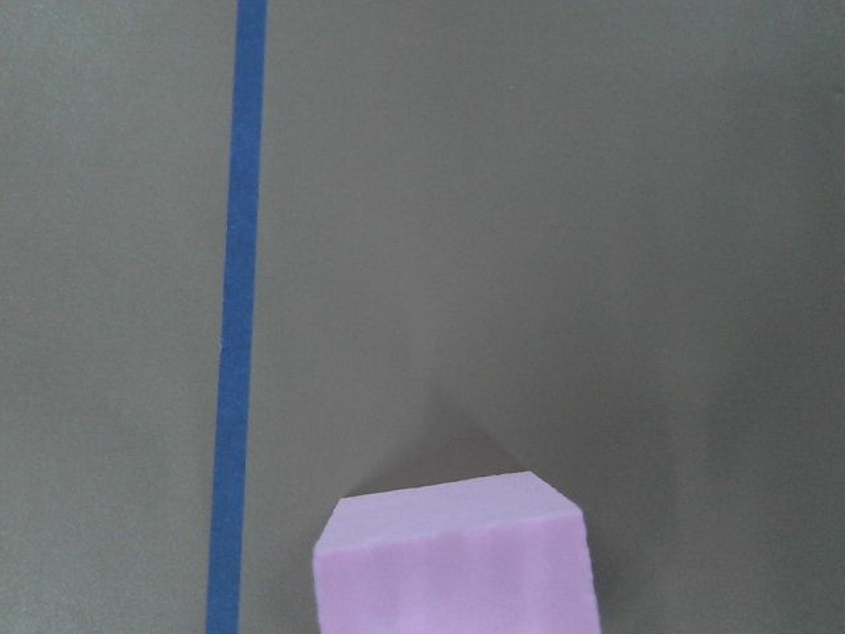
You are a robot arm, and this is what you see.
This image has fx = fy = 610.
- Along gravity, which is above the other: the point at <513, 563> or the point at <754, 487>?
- the point at <513, 563>
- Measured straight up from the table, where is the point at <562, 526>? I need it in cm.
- approx. 6.1 cm
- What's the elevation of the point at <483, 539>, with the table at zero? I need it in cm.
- approx. 6.1 cm
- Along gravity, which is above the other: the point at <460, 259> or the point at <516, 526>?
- the point at <516, 526>
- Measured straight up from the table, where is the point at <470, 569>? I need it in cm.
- approx. 6.2 cm
